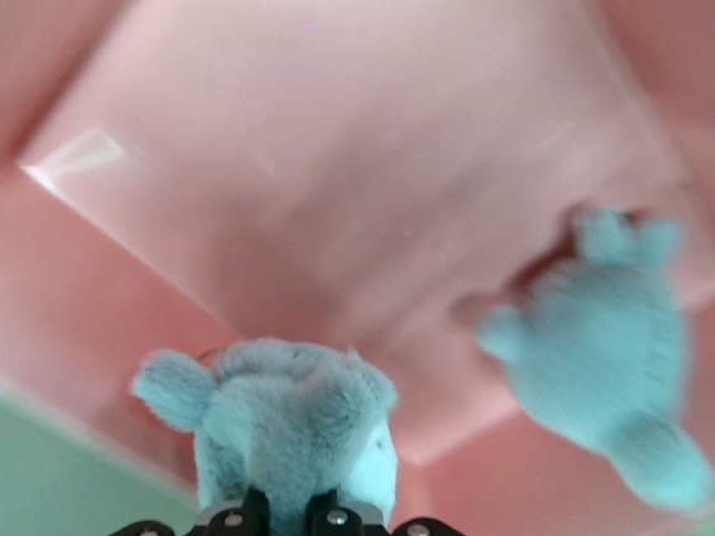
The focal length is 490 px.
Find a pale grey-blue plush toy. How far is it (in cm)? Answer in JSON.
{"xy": [284, 416], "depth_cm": 13.4}
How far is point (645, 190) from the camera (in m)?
0.229
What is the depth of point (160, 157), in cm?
21.6
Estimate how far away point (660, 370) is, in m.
0.203
